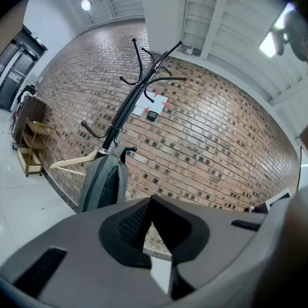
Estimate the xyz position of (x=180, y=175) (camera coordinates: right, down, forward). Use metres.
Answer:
(0.241, 0.197, 0.791)

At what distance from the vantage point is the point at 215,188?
0.765m

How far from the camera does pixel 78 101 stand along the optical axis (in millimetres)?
924

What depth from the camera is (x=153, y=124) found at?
0.841 metres

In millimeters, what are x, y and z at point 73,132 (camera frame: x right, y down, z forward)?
(-997, -276, 879)

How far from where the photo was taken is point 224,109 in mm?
822

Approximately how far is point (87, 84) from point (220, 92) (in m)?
1.817

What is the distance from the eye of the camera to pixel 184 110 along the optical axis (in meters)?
0.840

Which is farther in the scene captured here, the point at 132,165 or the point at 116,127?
the point at 132,165

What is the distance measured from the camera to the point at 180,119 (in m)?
0.834

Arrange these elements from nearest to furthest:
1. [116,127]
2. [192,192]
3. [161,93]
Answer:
[116,127] → [192,192] → [161,93]

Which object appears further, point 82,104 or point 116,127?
point 82,104

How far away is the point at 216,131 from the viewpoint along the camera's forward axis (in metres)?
0.808

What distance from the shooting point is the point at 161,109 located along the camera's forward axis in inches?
33.45

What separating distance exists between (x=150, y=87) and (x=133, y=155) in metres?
0.786

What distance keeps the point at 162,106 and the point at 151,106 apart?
115 millimetres

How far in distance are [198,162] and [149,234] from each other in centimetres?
86.0

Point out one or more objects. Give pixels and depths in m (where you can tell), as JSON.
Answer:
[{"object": "backpack", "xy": [103, 183]}, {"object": "rack", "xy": [130, 96], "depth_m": 0.379}]
